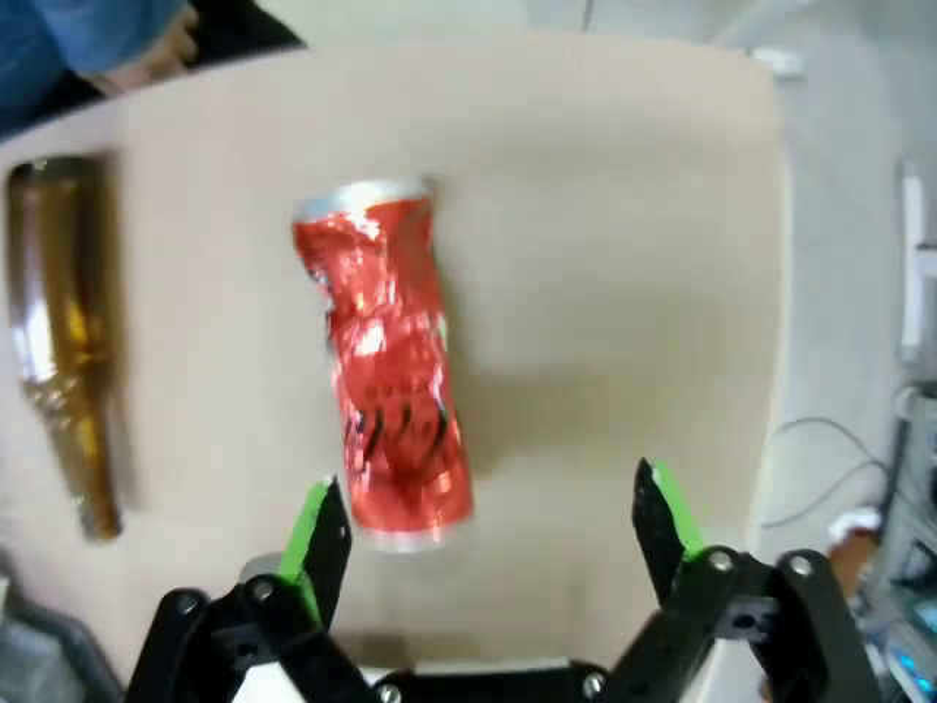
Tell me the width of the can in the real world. Around 4.1 cm, I'd say.
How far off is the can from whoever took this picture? It's about 18.7 cm away.
